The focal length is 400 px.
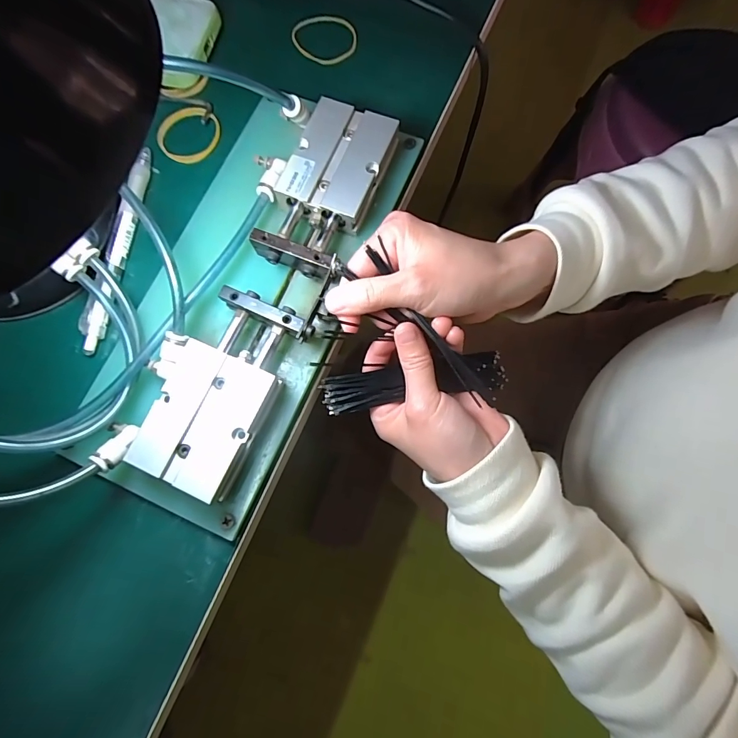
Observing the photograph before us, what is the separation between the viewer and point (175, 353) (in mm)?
222

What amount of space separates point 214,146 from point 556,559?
0.342 m

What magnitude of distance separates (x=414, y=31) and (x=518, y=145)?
1300mm

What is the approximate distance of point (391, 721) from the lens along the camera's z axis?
3.741 ft

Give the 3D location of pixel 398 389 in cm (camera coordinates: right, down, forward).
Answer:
(1.9, 1.3, 25.4)

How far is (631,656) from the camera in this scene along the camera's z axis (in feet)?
0.698

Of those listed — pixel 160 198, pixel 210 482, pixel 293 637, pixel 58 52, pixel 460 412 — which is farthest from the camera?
pixel 293 637

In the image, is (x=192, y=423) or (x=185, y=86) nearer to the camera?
(x=192, y=423)

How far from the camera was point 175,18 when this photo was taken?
0.294 meters

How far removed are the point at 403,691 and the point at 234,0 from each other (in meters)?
1.533

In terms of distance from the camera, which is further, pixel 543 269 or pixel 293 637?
pixel 293 637

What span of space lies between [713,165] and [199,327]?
1.099 feet

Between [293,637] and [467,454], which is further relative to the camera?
[293,637]

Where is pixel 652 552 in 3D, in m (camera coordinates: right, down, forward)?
(0.172, 0.111, 0.239)

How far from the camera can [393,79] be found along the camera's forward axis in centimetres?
29.1

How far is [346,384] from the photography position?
0.252 meters

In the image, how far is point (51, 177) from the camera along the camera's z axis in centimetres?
10.3

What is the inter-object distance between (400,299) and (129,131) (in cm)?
13.8

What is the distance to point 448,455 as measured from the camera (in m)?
0.223

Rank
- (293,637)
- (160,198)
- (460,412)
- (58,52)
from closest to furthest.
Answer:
1. (58,52)
2. (460,412)
3. (160,198)
4. (293,637)

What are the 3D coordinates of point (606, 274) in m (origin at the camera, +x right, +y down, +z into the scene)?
(0.149, -0.060, 0.248)

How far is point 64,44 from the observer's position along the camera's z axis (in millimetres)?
99

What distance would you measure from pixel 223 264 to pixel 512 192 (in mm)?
991
